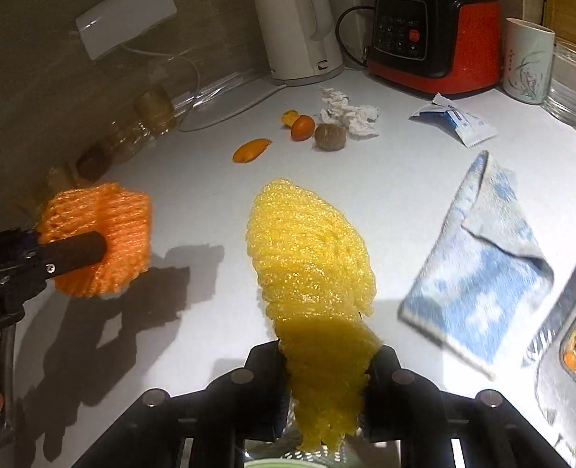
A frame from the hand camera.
1. Which is further off, the white kettle at pixel <296, 19> or the mug at pixel <528, 62>?
The white kettle
2. the depth at the blue-white cloth at pixel <478, 269>?
17.6 cm
3. Work out which of the blue-white wrapper at pixel <459, 121> and the point at <96, 103> is closer to the camera.
The blue-white wrapper at pixel <459, 121>
